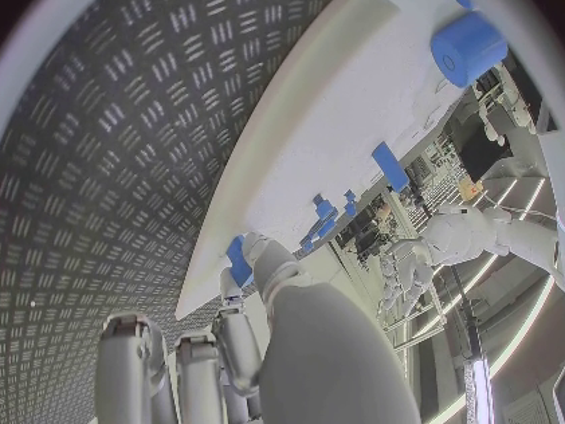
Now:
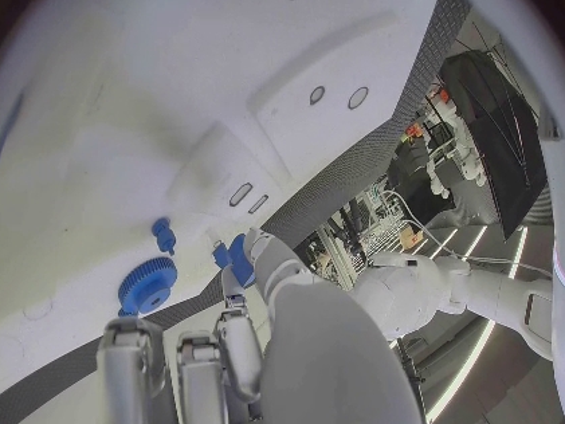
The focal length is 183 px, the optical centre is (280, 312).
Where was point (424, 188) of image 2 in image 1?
[479, 134]
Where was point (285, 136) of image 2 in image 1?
[397, 150]
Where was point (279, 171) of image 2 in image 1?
hidden
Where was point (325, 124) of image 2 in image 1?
[412, 139]
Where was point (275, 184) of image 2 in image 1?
hidden
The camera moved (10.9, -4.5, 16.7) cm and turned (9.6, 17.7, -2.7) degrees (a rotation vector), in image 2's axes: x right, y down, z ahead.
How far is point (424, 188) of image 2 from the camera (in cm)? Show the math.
In image 1: (479, 134)
Lens distortion: too large to triangulate
Depth by eye ≈ 222.0 cm
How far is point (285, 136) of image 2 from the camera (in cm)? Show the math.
In image 1: (397, 150)
Lens distortion: too large to triangulate
Depth by eye ≈ 11.3 cm
